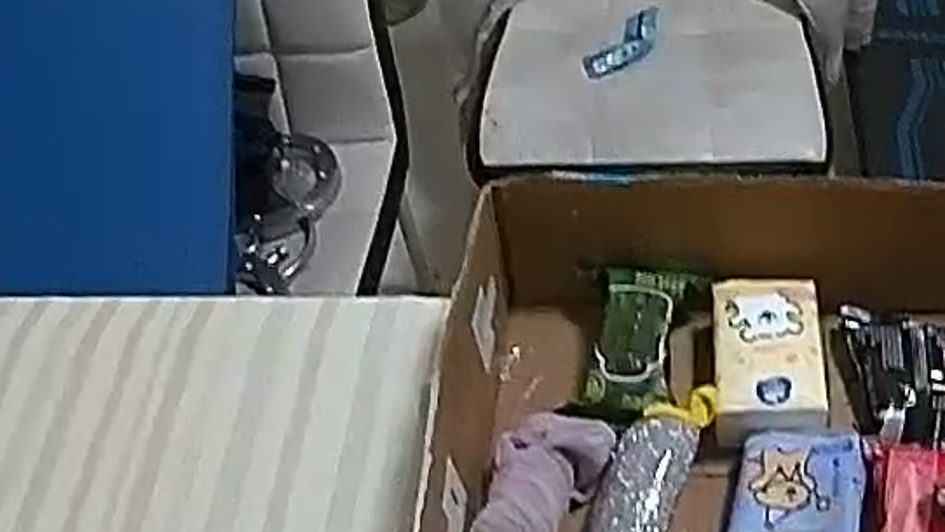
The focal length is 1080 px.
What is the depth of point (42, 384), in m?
0.639
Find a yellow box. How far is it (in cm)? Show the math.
Pixel: (768, 356)
Edges: (711, 364), (826, 357)
Apparent size = sqrt((826 - 711)^2 + (364 - 357)^2) = 115 px
Physical size ≈ 6.2 cm
Depth = focal length * physical size / apparent size = 1080 * 6.2 / 115 = 58.2 cm
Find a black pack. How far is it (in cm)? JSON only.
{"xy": [904, 375], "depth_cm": 56.8}
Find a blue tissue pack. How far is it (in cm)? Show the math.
Pixel: (785, 511)
Edges: (730, 505), (863, 513)
Apparent size = sqrt((863 - 730)^2 + (513 - 505)^2) = 133 px
Physical size ≈ 6.6 cm
Depth = focal length * physical size / apparent size = 1080 * 6.6 / 133 = 53.6 cm
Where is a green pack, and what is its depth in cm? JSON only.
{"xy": [630, 328], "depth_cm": 57.4}
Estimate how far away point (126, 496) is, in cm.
58.4
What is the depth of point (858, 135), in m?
1.543
